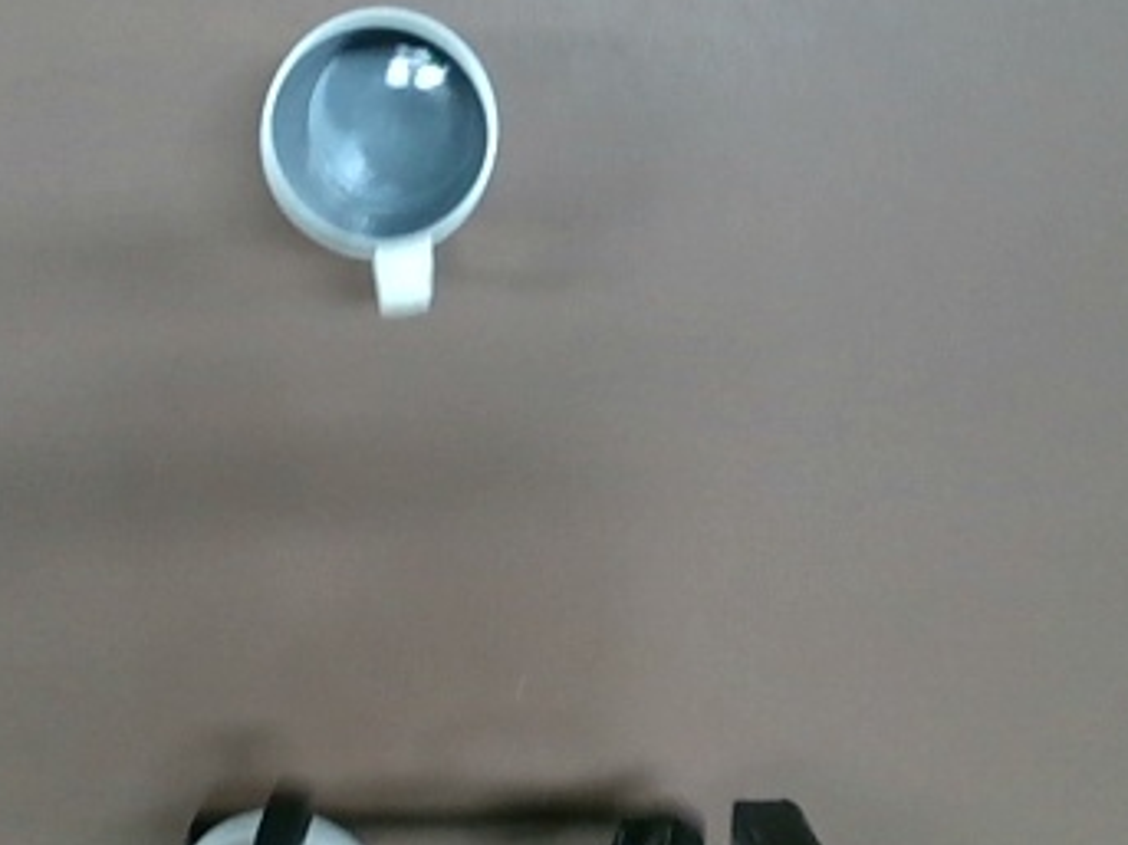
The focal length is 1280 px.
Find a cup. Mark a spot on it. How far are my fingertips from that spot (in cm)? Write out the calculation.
Where the fingertips would meet: pixel (358, 826), depth ≈ 16.4 cm
Cup: pixel (379, 129), depth ≈ 52.9 cm
Ahead = object depth - fingertip depth = 52.9 - 16.4 = 36.5 cm
Right of the fingertips ≈ -1.5 cm
Down from the fingertips ≈ -15.7 cm
Distance = √(ahead² + right² + down²) = √(36.5² + (-1.5)² + (-15.7)²) = 39.8 cm
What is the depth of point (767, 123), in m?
0.533
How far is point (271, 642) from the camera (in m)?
0.592
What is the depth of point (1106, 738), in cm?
59.2
